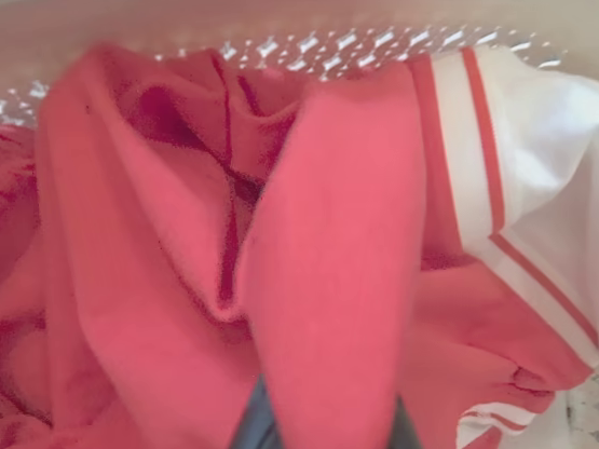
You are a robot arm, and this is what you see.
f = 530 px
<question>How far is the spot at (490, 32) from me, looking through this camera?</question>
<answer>14.7 centimetres</answer>
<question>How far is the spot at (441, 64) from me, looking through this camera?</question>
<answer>15.1 centimetres</answer>
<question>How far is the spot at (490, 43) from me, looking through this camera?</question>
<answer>15.0 centimetres</answer>
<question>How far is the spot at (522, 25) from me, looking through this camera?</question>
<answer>14.4 centimetres</answer>
